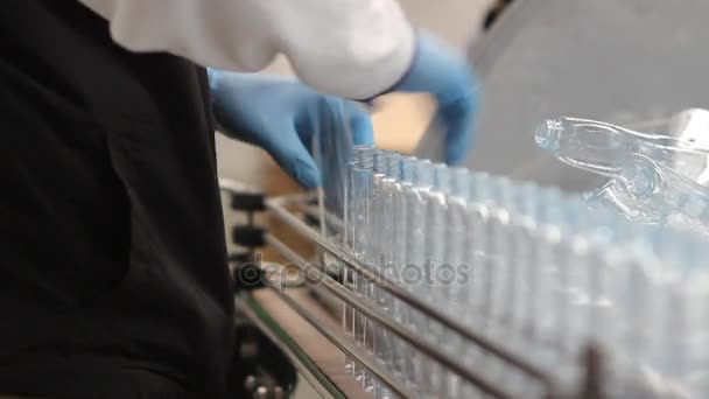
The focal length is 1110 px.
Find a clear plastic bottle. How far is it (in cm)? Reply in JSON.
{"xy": [374, 252], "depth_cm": 83.0}
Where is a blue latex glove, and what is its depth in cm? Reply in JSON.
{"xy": [285, 118], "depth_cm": 96.2}
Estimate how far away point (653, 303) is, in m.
0.614
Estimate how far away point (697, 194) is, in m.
0.918
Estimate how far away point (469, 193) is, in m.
0.722
